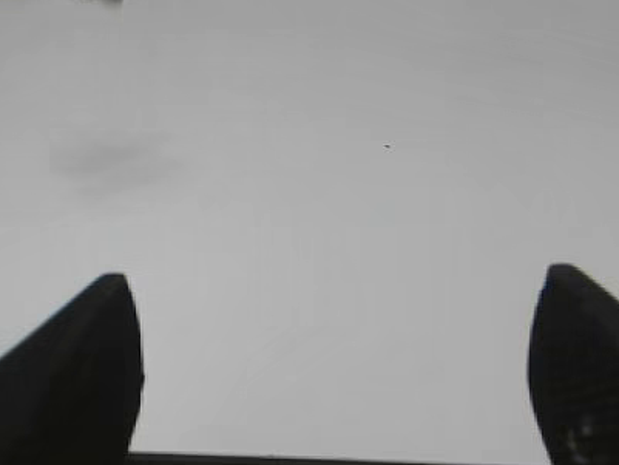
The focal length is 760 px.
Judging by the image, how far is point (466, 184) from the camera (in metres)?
0.377

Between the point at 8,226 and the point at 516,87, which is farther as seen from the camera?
the point at 516,87

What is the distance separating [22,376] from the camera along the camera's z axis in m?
0.091

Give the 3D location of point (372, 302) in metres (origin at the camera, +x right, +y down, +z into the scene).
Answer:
(0.029, 0.032, 0.349)

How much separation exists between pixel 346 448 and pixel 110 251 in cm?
13.9

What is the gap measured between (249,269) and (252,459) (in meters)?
0.083

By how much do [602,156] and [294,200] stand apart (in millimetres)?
162

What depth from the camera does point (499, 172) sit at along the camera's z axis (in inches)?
15.00

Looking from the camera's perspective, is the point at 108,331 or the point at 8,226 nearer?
the point at 108,331

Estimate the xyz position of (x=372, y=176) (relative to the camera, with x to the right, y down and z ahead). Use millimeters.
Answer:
(32, -28, 378)

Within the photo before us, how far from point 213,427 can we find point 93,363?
0.754 ft

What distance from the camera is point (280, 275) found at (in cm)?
35.4

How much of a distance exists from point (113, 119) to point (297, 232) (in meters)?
0.114

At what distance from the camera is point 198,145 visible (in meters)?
0.385

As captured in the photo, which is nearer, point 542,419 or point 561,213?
point 542,419

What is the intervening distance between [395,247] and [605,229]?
10.5 centimetres

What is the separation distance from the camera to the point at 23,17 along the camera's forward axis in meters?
0.419

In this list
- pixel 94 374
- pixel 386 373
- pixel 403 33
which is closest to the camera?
pixel 94 374

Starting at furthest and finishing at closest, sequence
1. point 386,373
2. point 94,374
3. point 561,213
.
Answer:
point 561,213, point 386,373, point 94,374

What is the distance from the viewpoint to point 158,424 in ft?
1.060

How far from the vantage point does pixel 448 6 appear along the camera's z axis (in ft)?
1.414

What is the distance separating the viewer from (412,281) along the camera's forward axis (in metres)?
0.353

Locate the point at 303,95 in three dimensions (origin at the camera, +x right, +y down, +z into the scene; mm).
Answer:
(-3, -73, 400)
